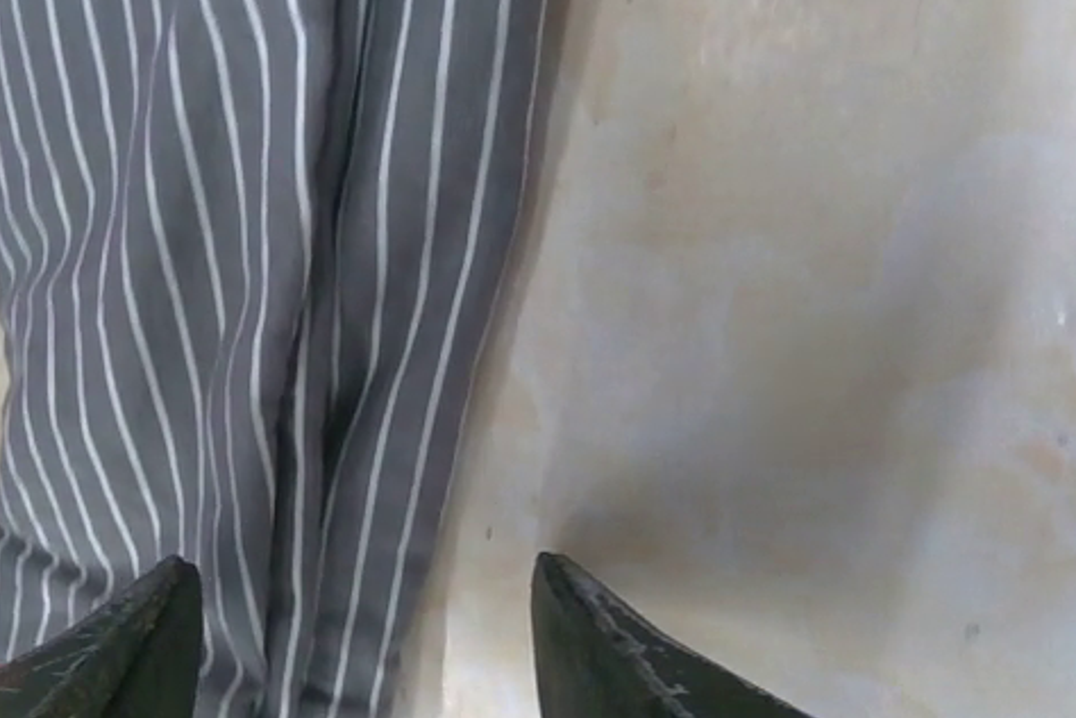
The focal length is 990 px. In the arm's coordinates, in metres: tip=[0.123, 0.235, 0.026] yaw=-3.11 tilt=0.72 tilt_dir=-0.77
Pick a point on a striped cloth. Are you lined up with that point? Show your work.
Striped cloth: at (262, 46)
Going straight down, the gripper lands at: (403, 546)
Error right in the picture ≈ -0.013 m
Error up in the picture ≈ 0.074 m
Picture right, in the arm's axes = (cos(yaw), sin(yaw)) = (cos(-3.11), sin(-3.11)) = (-1.000, -0.032)
Picture up, in the arm's axes = (-sin(yaw), cos(yaw)) = (0.032, -1.000)
Move = error right × picture right + error up × picture up = -0.013 × (-1.000, -0.032) + 0.074 × (0.032, -1.000) = (0.015, -0.074) m
New position = tip + move = (0.123, 0.235) + (0.015, -0.074) = (0.138, 0.161) m
Length of the move = √(0.015² + (-0.074)²) = 0.076 m
Lined up (within 0.02 m)? 0.076 ≥ 0.02, so no
